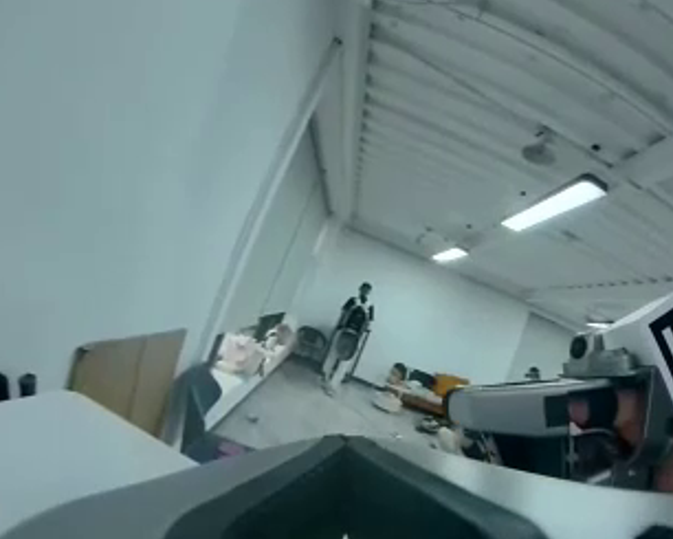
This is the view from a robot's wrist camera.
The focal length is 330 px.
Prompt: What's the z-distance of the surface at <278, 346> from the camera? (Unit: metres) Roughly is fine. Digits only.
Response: 4.2

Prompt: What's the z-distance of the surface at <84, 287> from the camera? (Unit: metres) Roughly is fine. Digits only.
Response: 0.7

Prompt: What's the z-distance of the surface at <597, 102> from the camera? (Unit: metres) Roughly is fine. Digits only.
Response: 1.5

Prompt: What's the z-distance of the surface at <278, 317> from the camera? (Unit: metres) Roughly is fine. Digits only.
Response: 4.3

